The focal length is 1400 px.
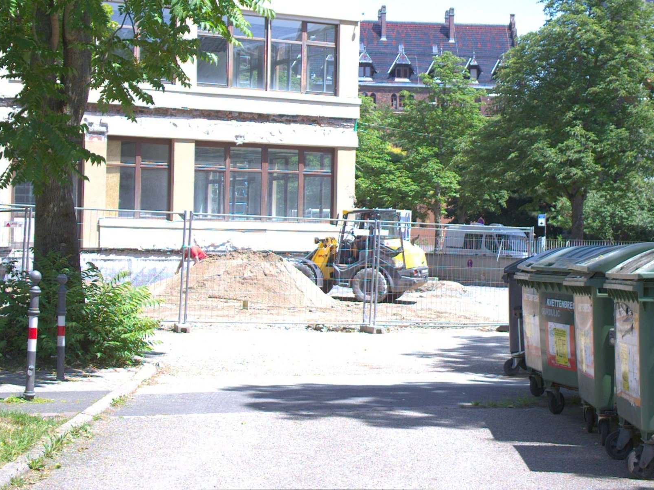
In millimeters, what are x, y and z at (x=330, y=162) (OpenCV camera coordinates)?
(111, -2731, 46428)

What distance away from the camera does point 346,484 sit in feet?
27.6

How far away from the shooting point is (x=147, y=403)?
12.4 meters

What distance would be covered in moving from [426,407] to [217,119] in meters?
32.5

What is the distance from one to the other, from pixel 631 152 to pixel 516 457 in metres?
46.6

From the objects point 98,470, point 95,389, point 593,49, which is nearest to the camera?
point 98,470

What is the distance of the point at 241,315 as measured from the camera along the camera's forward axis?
28476 millimetres

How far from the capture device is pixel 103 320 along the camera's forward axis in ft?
49.9

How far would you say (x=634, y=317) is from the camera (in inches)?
357

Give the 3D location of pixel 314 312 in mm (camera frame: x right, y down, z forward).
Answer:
(-275, 1441, 30127)

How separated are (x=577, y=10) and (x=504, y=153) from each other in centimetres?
623

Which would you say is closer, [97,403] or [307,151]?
[97,403]

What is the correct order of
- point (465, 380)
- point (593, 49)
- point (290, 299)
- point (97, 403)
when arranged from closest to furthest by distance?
1. point (97, 403)
2. point (465, 380)
3. point (290, 299)
4. point (593, 49)

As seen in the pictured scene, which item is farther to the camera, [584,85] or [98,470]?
[584,85]

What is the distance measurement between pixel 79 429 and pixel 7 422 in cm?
54

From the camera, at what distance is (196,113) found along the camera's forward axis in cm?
4405

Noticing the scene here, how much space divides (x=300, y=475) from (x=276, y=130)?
37011 mm

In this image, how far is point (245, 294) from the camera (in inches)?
1339

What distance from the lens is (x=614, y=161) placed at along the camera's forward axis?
55.8 m

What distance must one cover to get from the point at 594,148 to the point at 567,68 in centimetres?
602

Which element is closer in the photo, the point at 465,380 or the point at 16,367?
the point at 16,367

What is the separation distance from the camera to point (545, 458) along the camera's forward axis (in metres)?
9.64

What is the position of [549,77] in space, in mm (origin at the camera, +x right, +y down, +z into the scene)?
(9065, -6785, 57105)
